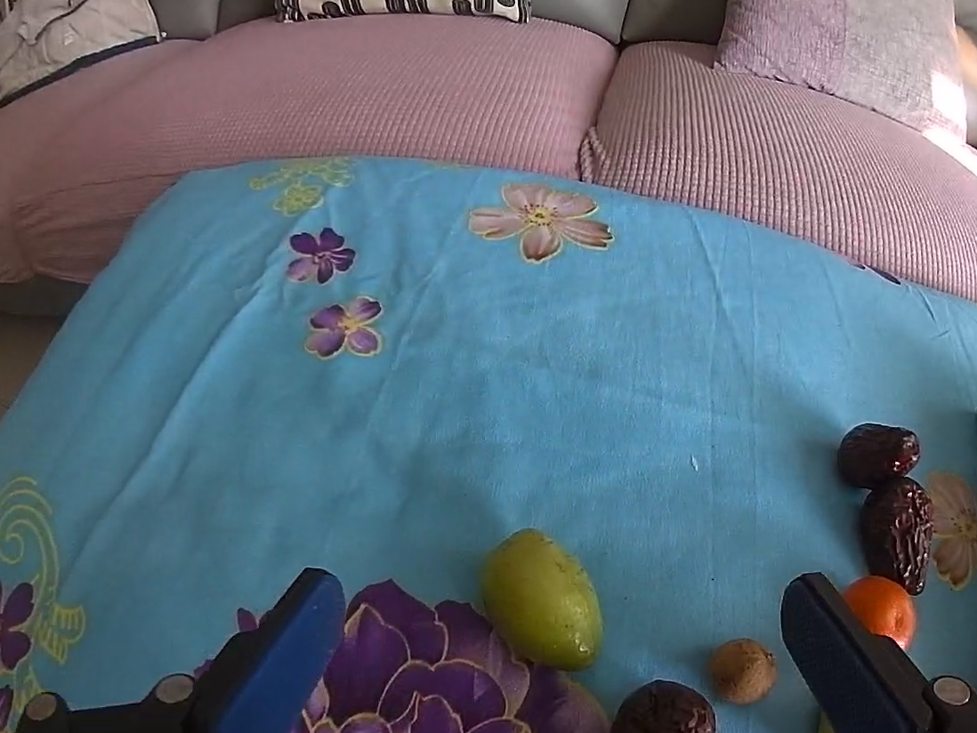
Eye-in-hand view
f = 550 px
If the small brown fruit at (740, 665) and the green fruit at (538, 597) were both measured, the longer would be the green fruit.
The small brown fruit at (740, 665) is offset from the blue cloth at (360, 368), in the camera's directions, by 157 millimeters right, 110 millimeters down and 75 millimeters back.
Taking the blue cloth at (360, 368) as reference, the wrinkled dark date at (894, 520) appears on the right side in the photo.
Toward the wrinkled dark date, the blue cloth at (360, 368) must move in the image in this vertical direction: down.
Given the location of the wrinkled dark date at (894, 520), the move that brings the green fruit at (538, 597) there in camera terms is 156 millimeters right, 12 millimeters up and 38 millimeters forward.
